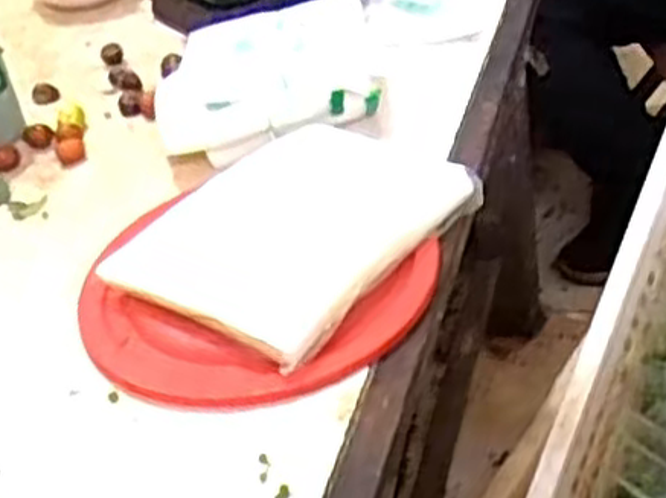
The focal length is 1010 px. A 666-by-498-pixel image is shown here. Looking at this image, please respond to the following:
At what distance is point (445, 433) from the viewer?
113.7cm

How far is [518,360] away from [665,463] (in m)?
0.526

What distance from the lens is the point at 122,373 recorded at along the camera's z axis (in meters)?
0.621

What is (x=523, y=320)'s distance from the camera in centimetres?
132.9

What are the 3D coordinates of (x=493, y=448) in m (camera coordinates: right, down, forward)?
(0.177, 0.220, 1.116)

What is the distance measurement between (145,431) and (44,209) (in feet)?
0.895

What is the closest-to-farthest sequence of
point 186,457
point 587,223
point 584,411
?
point 186,457
point 584,411
point 587,223

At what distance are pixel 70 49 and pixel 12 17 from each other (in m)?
0.143

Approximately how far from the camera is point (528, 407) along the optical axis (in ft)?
3.706

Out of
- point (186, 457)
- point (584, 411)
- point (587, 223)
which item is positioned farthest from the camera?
point (587, 223)

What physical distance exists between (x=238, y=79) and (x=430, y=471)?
1.652ft

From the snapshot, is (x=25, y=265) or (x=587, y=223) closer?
(x=25, y=265)

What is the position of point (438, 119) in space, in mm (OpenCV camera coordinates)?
(89, -110, 853)

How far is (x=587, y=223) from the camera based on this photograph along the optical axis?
1.317 meters

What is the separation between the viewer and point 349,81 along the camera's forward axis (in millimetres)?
842

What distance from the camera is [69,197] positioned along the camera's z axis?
808mm

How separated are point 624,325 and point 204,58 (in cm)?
38.9

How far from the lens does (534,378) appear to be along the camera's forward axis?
1157mm

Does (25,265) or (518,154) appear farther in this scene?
(518,154)

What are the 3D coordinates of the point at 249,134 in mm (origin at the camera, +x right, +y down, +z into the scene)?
(-64, -89, 790)

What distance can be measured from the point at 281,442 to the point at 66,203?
0.331 metres

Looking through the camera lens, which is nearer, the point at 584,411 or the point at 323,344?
the point at 323,344

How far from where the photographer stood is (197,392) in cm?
59.5
